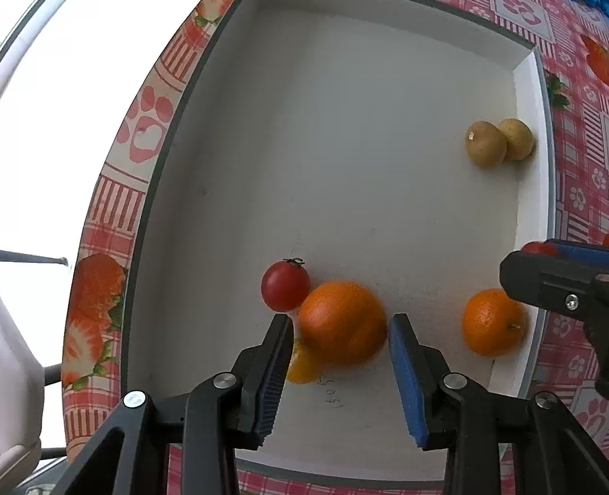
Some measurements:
point (492, 65) observed depth (cm) ... 17.5
point (253, 461) distance from lens (cm) ... 13.2
point (426, 146) z-depth (cm) ... 17.0
